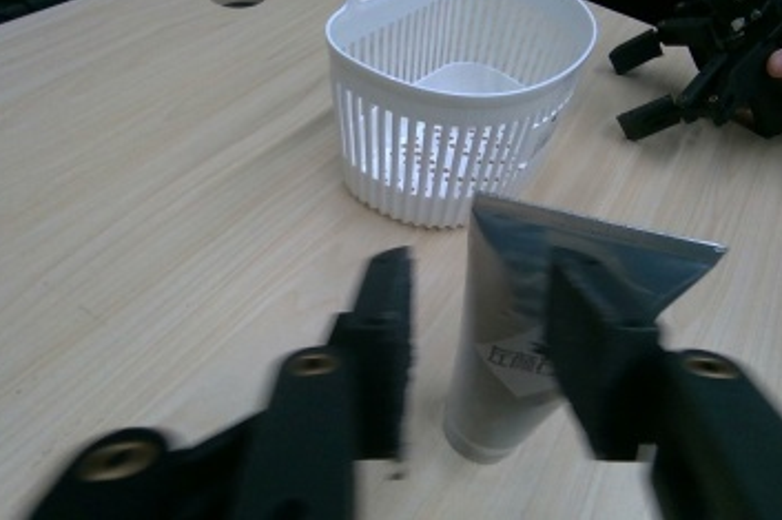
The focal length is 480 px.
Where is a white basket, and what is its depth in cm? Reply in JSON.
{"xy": [457, 60], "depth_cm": 35.2}
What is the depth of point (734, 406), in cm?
6.2
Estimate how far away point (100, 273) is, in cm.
24.9
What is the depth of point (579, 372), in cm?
8.5
